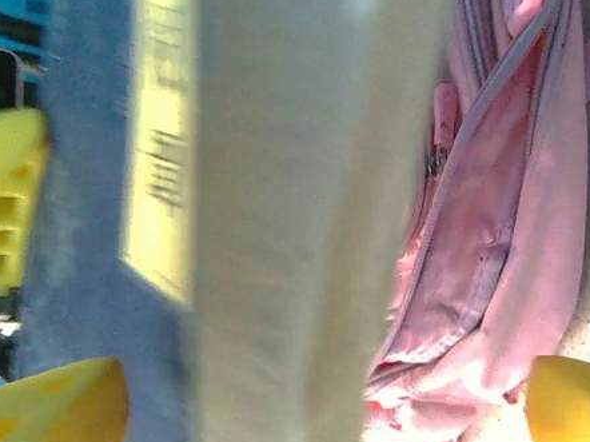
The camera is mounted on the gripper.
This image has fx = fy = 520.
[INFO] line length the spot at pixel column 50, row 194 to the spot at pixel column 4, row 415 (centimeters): 10
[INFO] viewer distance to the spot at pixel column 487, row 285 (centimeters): 23
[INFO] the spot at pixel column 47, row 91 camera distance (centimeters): 16
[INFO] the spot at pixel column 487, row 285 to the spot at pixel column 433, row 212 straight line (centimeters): 4
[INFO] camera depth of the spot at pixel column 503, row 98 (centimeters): 21
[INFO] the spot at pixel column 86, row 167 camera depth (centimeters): 14
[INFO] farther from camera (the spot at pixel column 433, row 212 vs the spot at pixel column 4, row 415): spot at pixel column 433, row 212
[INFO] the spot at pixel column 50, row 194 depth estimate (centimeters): 16
